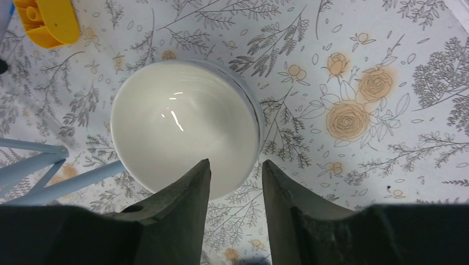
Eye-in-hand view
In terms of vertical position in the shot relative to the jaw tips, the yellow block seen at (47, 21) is further up.
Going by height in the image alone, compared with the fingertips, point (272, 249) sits lower.
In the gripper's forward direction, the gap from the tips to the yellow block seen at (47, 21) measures 6.4 in.
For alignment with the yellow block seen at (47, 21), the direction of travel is left.
